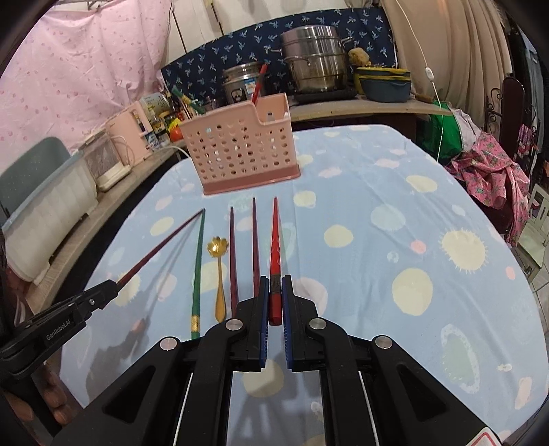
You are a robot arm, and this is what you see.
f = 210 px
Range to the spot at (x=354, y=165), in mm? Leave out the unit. 349
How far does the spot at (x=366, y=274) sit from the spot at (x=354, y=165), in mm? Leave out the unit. 230
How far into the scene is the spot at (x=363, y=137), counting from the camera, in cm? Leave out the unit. 44.7
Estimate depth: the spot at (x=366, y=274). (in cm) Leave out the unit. 19.1
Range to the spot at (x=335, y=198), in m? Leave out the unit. 0.288
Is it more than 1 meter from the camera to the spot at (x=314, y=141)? no
